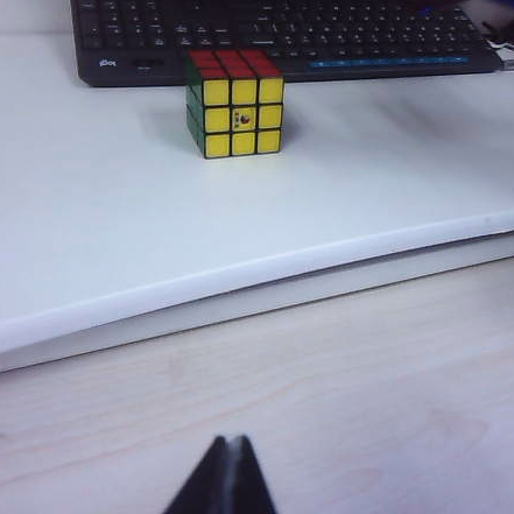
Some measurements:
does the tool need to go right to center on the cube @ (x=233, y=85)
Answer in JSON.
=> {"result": false}
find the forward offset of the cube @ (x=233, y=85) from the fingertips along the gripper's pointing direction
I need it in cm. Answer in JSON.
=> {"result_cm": 28.9}
